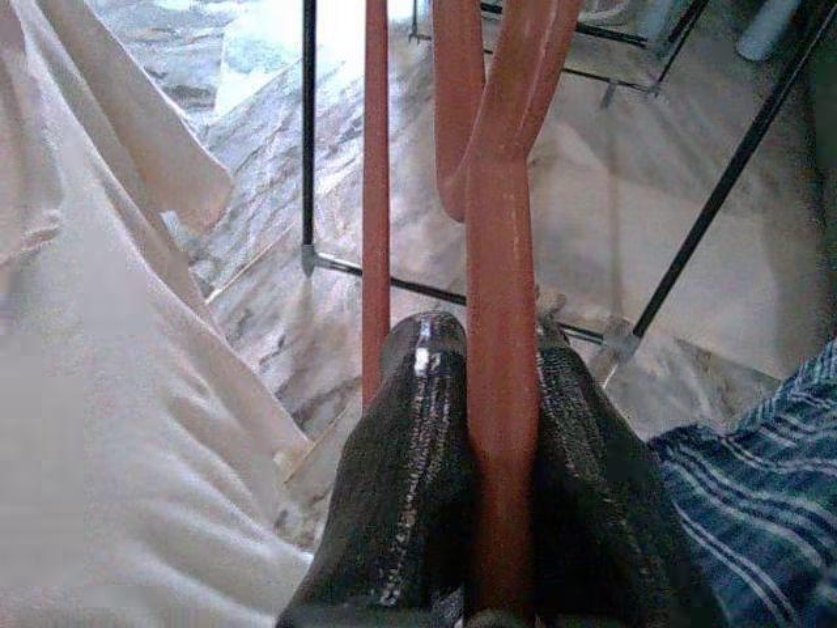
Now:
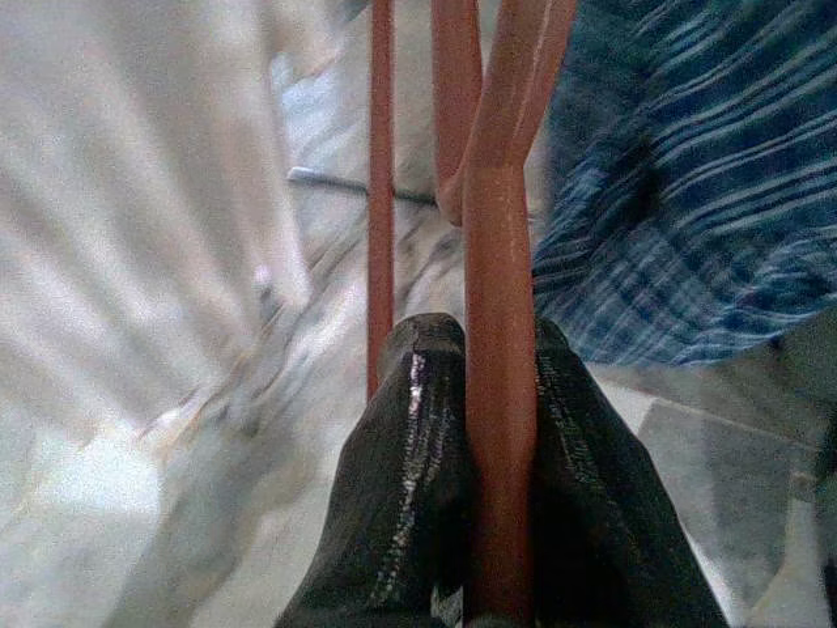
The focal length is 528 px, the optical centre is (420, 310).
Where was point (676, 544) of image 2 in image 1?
on the gripper
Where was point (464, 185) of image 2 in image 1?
on the gripper
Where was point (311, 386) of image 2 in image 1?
hidden
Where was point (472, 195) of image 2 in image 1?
on the gripper
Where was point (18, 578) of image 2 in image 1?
out of view
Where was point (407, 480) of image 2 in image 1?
on the gripper
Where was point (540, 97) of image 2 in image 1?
on the gripper
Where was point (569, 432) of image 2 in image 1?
on the gripper
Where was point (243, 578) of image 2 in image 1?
out of view
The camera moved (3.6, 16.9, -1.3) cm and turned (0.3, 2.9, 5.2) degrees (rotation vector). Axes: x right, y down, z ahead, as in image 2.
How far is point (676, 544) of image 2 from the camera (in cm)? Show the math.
In image 1: it moves with the camera, so can't triangulate
Depth ≈ 5.6 cm
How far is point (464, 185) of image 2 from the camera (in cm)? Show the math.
In image 1: it moves with the camera, so can't triangulate
Depth ≈ 7.0 cm
